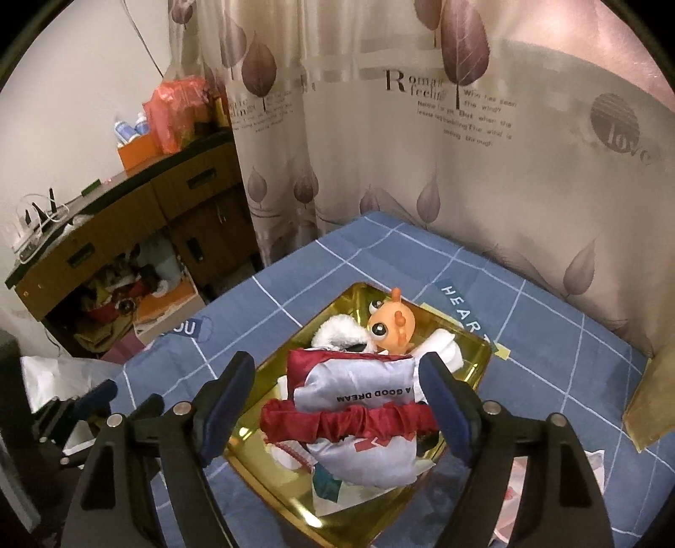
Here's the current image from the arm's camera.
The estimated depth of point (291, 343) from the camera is 25.0cm.
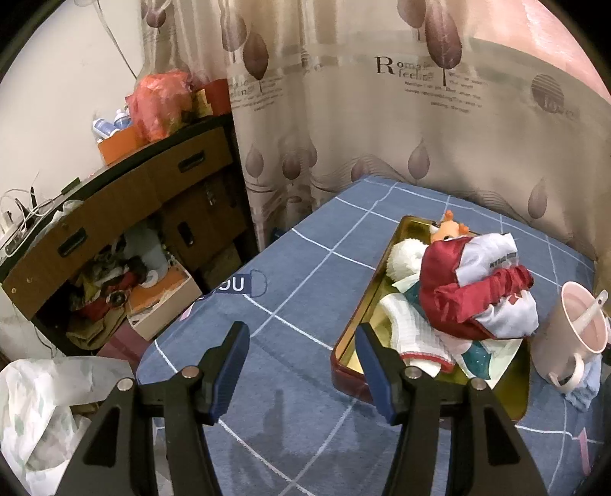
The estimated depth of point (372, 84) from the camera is 36.5cm.
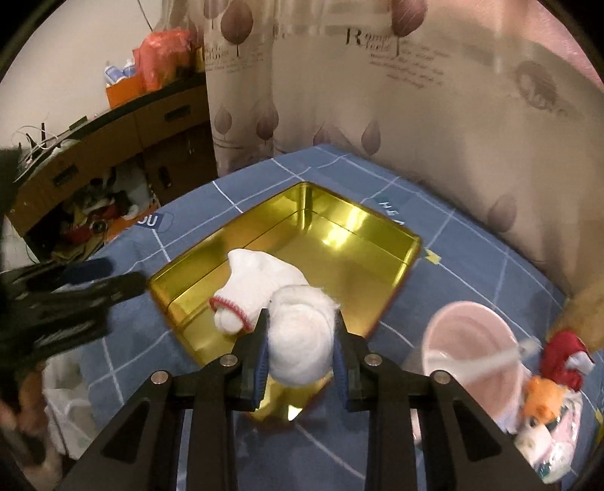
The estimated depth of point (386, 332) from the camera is 20.7cm.
